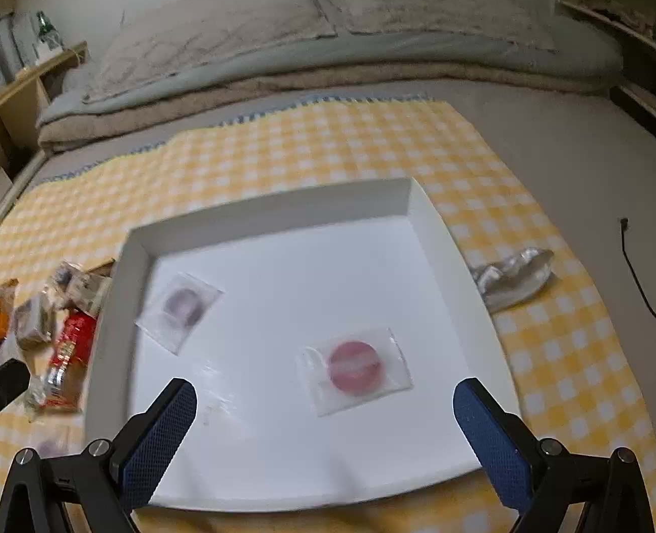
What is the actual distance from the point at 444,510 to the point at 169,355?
0.259m

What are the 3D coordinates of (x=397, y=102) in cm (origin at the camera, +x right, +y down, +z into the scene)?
(12.6, -30.4, 51.1)

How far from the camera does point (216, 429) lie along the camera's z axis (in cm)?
20.8

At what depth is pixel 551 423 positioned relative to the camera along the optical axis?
0.182 m

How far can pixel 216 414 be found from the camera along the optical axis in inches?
8.52

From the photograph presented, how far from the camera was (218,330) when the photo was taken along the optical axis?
0.861 feet

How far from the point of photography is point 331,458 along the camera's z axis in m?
0.192

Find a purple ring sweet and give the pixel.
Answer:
(181, 308)

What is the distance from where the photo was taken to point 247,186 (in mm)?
388

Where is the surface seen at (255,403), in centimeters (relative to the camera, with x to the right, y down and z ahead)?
(-5.6, 10.4, 22.1)

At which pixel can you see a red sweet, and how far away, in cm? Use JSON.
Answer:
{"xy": [354, 361], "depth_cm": 23.2}

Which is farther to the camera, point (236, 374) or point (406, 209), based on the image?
point (406, 209)

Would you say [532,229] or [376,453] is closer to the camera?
[376,453]

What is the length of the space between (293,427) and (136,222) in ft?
1.139

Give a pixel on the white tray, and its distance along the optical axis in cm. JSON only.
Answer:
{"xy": [410, 192], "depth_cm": 31.2}

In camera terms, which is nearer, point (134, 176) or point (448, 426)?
point (448, 426)

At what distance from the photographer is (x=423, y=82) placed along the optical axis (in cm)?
63.6

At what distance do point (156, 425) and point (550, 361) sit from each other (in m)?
0.286

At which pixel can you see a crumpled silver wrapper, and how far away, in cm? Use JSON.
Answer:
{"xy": [513, 276], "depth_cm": 25.5}

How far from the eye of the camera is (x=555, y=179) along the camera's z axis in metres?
0.388

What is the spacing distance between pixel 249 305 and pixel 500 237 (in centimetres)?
26.9
